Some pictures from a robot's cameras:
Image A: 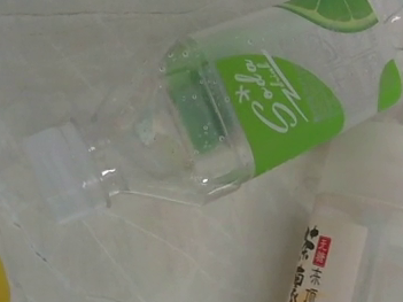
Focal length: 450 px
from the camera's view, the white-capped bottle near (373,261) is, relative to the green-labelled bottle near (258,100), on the right.
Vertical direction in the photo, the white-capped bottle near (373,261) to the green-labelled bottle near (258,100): up.
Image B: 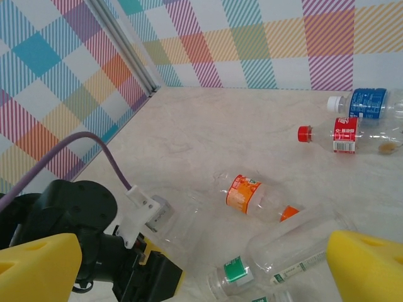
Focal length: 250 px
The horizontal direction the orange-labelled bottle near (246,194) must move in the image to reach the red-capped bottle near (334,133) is right.
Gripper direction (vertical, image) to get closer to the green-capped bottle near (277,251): down.
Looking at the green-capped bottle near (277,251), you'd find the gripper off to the left in this shot.
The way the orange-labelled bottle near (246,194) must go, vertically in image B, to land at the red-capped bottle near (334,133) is up.
